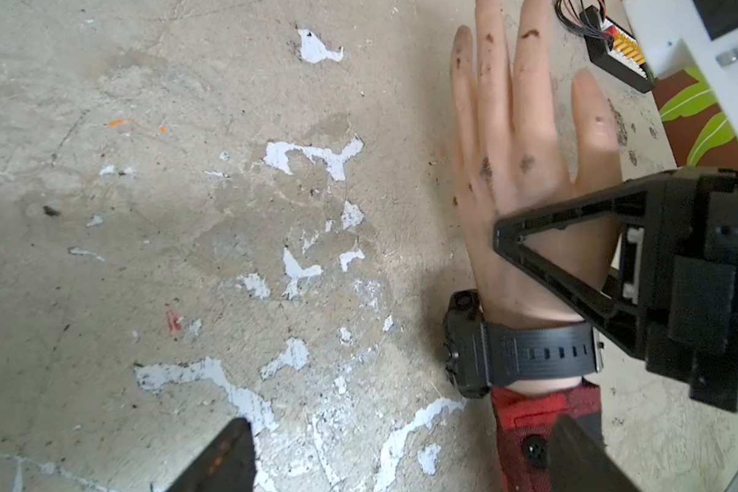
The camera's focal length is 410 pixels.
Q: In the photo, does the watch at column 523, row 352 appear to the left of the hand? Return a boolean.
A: False
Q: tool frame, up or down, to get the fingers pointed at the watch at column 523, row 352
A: down
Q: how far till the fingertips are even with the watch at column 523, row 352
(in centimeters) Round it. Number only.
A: 8
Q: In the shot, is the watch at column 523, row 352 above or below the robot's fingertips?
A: Above
